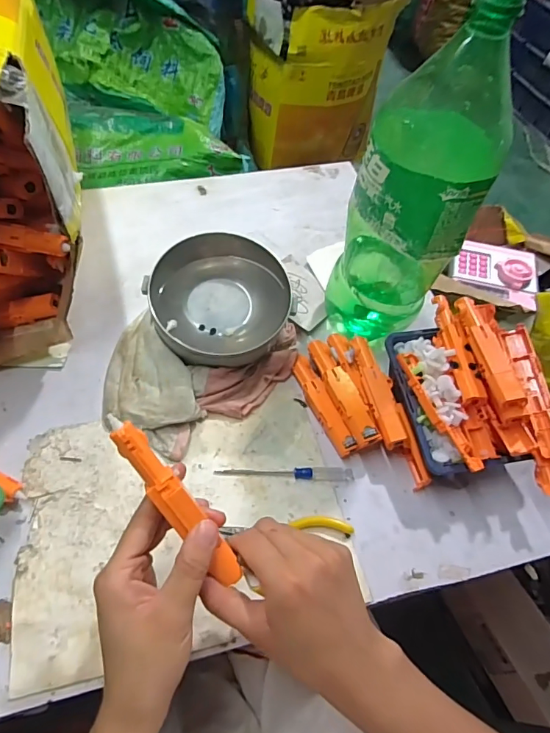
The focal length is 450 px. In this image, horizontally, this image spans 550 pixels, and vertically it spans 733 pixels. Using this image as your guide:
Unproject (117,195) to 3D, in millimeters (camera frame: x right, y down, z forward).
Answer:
(-222, -239, 611)

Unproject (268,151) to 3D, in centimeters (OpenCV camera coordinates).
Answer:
(-2.0, -53.4, 110.2)

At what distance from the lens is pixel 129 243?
570 millimetres

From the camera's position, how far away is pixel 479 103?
1.053 ft

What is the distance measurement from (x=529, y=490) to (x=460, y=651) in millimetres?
670

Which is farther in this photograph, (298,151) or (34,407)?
(298,151)

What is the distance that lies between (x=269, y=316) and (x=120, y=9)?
762 millimetres

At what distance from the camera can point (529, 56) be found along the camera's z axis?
1837 millimetres

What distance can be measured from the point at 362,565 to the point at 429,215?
29.4 cm

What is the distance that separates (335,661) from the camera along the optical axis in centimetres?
26.7

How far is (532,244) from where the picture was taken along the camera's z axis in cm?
73.3

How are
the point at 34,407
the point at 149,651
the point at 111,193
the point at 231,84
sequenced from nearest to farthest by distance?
the point at 149,651 < the point at 34,407 < the point at 111,193 < the point at 231,84

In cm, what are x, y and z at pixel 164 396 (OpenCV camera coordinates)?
(-10.8, 2.9, 43.1)

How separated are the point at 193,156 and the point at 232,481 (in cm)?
51.1

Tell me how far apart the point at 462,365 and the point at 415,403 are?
0.183 ft

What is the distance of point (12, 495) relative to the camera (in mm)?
371

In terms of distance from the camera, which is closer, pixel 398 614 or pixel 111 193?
pixel 111 193

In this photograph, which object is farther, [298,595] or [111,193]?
[111,193]

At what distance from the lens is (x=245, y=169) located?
0.707m

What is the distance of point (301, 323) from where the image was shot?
0.517 metres

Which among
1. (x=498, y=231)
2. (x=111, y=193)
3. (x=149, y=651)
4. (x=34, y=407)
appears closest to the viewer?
(x=149, y=651)

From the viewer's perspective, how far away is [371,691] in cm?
27.1

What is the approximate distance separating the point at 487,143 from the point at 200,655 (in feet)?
1.416
